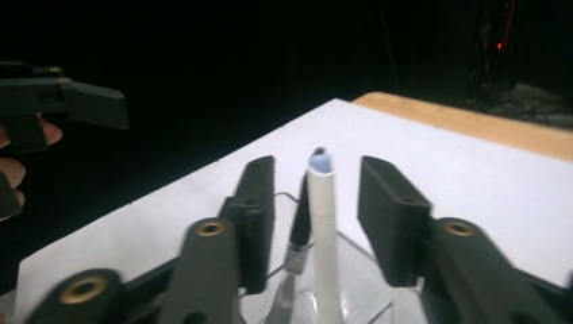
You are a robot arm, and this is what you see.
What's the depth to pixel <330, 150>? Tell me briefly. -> Estimated at 40 cm.
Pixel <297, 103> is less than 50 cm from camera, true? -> nope
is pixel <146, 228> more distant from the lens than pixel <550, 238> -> yep
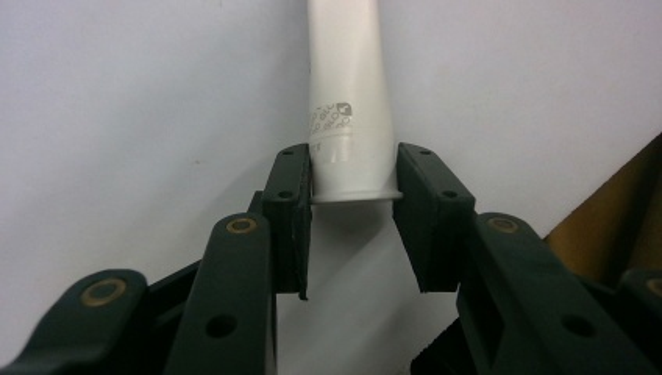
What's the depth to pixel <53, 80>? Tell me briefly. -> Estimated at 11 cm.
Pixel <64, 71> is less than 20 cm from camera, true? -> yep
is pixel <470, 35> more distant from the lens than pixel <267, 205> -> yep
